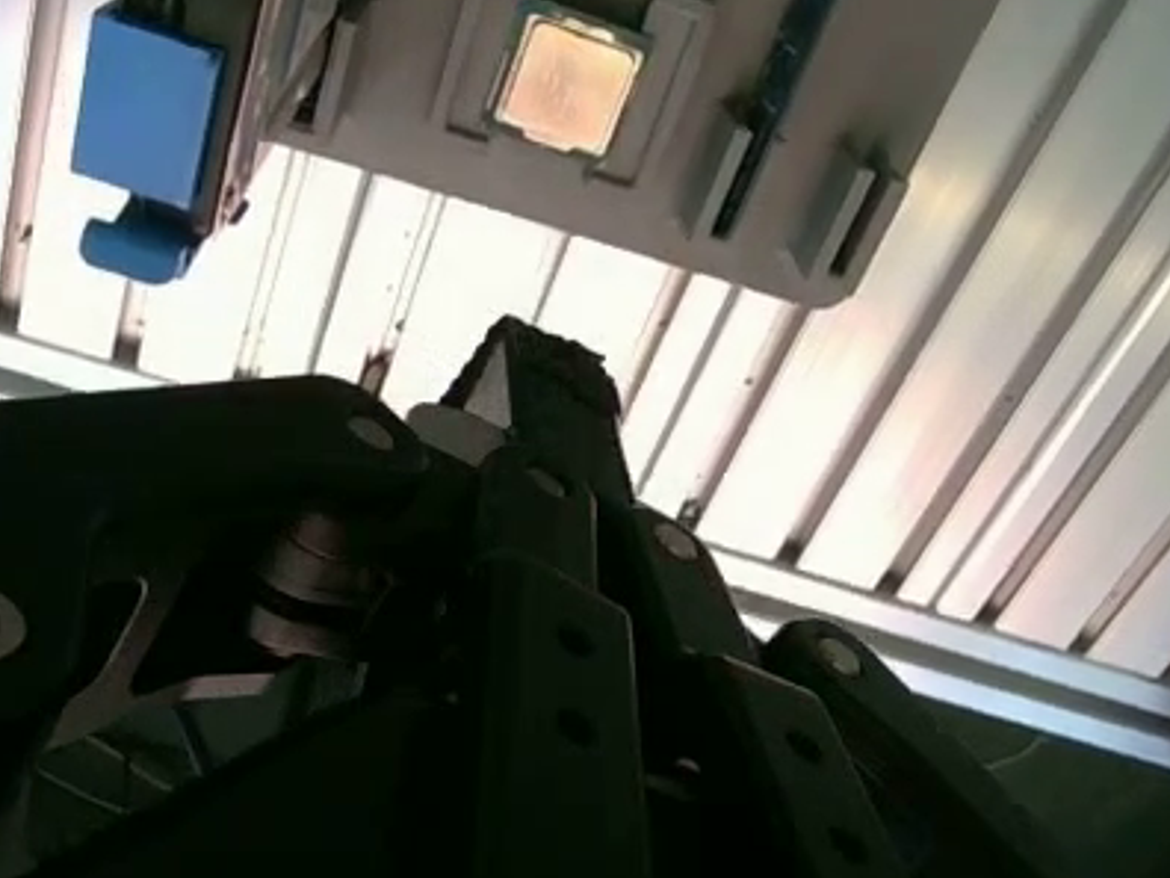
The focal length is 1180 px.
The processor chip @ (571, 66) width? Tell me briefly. Something like 3.4 centimetres.
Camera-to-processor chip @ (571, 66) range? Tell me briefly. Approximately 31.4 centimetres.
